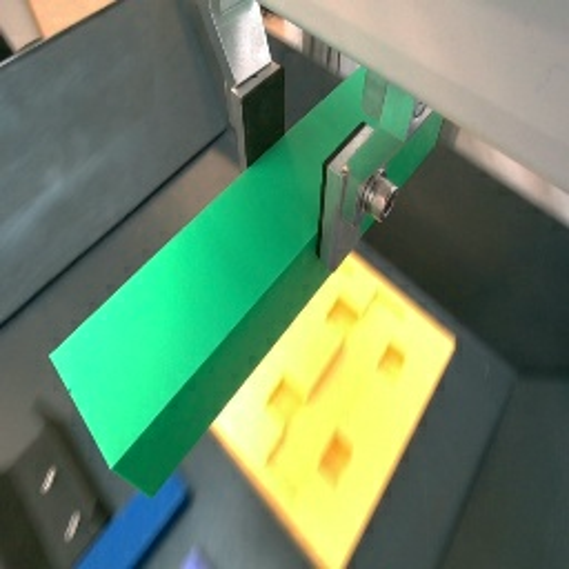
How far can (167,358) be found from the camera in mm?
112

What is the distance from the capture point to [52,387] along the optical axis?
0.430m

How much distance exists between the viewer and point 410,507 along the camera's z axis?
0.369 m

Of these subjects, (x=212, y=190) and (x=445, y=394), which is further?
(x=212, y=190)

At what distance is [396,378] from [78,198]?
1.554 feet

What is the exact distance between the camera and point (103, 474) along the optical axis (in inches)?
15.25

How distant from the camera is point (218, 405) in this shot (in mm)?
134

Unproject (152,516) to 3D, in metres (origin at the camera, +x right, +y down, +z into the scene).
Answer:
(-0.123, 0.170, 0.335)

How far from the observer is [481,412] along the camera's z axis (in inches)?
16.14

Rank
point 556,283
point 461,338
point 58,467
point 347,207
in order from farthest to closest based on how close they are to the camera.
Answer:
point 461,338
point 58,467
point 556,283
point 347,207

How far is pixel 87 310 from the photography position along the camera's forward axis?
47.7cm

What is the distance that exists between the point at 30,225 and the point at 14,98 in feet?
0.419

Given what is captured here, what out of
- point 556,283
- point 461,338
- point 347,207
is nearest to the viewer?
point 347,207

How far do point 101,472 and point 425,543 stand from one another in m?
0.356

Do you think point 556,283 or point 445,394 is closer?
point 556,283

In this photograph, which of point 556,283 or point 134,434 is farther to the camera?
point 556,283

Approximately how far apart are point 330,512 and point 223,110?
1.692 ft

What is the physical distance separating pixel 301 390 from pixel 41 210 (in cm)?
40.9

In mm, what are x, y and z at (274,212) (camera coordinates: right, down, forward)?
(-2, -22, 142)

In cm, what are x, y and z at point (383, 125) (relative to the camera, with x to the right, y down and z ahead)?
(3.7, -4.2, 12.2)

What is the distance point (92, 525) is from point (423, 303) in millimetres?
443

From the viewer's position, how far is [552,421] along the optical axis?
1.184 feet

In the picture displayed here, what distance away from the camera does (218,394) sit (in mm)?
130
